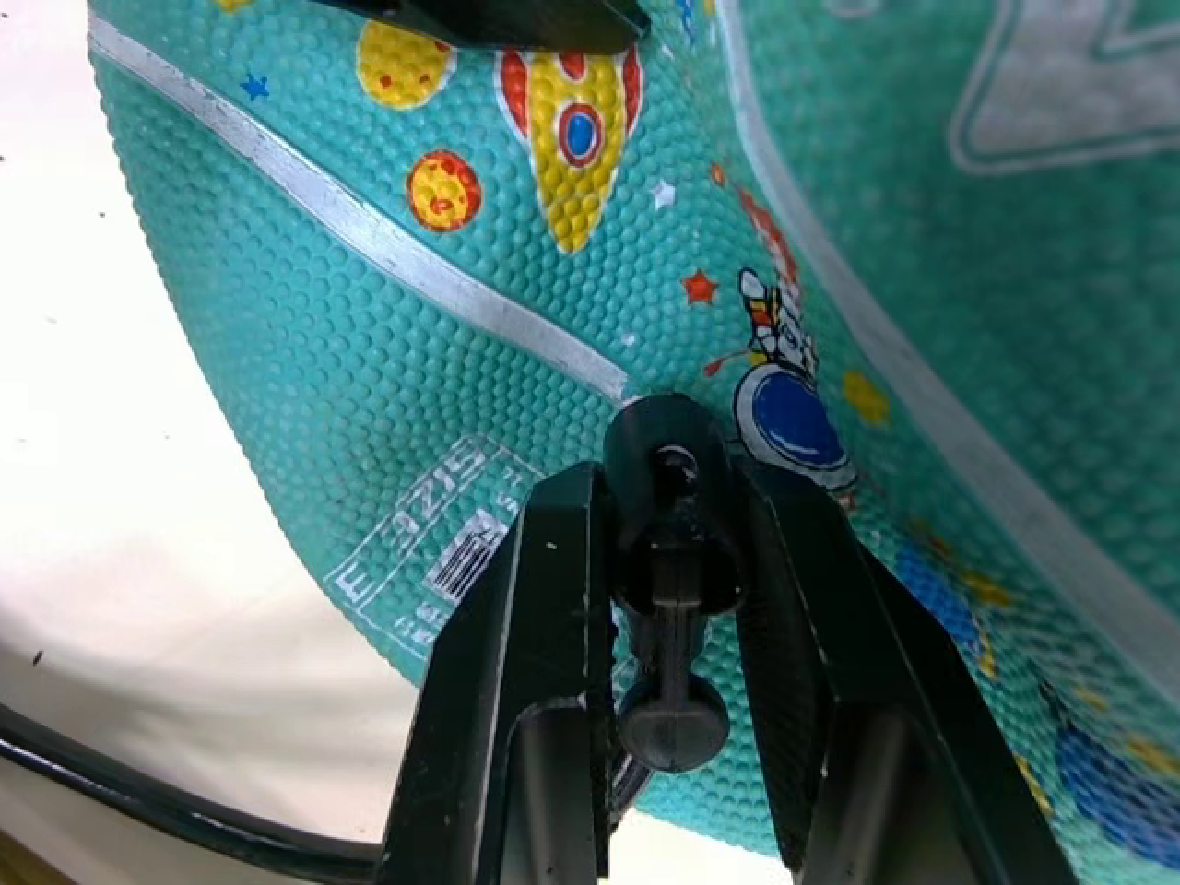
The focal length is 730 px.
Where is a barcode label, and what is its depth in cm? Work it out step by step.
Location: (456, 570)
Edges: (439, 592), (495, 519)
Apparent size = √((495 − 439)² + (592 − 519)²) = 92 px
Physical size ≈ 1.4 cm
Depth = focal length × physical size / apparent size = 730 × 1.4 / 92 = 11.1 cm
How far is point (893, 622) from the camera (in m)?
0.065
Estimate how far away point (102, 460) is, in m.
0.160
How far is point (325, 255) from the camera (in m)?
0.093
